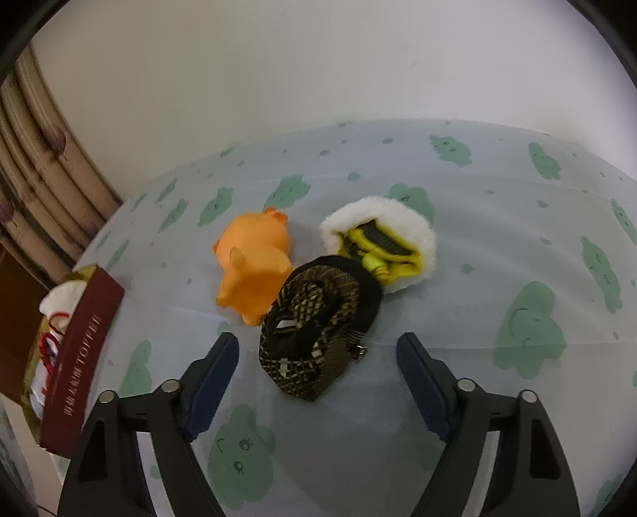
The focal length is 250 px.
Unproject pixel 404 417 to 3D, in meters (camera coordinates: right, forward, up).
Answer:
(0.042, 0.097, -0.071)

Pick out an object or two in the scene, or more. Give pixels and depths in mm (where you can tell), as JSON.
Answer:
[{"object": "orange soft toy", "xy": [255, 263], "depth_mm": 132}, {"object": "brown patterned coiled band", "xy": [315, 338]}]

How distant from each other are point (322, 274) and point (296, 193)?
140 mm

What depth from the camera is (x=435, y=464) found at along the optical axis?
77mm

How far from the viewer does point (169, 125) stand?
0.37 meters

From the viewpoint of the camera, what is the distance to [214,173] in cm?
34.5

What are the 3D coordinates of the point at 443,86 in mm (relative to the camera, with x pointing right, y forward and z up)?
(161, 214, 232)

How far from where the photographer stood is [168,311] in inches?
7.30

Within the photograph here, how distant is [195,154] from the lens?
0.42m

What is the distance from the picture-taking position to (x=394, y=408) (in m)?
0.10

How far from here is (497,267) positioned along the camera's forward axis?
0.419 ft

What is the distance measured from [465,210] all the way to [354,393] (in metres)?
0.16

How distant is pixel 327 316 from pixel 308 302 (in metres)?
0.01

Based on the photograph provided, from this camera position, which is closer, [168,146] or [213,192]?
[213,192]

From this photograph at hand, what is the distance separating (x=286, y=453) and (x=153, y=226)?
0.36 m

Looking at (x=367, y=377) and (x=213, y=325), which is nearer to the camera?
(x=367, y=377)

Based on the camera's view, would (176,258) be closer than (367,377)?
No

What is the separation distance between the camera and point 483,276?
12.8cm
